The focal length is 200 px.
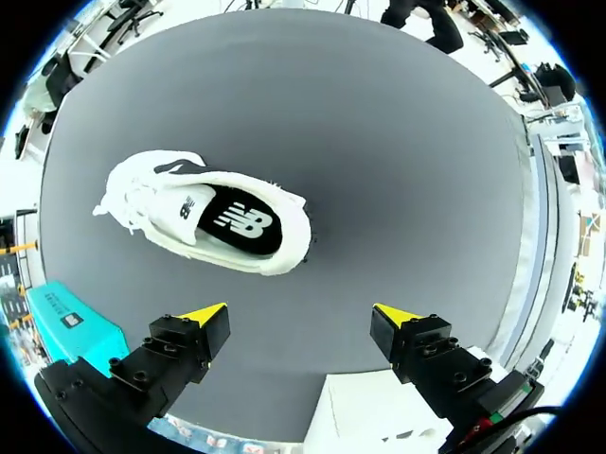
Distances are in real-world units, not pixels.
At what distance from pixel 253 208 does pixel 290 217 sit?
77 mm

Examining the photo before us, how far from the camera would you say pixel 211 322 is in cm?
8.3

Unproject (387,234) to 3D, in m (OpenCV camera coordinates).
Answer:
(0.114, 0.003, 0.247)

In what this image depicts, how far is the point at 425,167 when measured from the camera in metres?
0.242

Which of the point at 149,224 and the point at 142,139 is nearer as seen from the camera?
the point at 149,224

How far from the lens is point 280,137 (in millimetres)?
232

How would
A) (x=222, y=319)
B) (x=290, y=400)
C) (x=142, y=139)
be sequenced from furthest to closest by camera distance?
1. (x=290, y=400)
2. (x=142, y=139)
3. (x=222, y=319)

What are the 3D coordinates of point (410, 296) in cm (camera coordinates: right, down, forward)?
(16.3, 9.6, 25.6)

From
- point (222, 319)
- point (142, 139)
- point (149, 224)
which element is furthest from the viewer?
point (142, 139)

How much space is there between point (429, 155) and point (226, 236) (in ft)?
0.976

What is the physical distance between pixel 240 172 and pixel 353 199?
14.5 cm

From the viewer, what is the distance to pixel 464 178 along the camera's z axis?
0.247m

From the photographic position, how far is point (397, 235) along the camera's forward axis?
248 millimetres

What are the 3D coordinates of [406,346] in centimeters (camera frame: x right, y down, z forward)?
(4.4, 4.8, 6.5)

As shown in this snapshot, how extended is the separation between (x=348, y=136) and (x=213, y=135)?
180mm

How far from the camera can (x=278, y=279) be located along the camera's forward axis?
246 millimetres

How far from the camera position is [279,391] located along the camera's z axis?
262mm

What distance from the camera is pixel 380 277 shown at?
25.1 centimetres

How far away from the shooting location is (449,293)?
10.22 inches

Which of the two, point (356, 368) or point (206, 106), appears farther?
point (356, 368)

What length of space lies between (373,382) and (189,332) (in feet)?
1.008

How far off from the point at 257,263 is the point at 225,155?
0.162 m
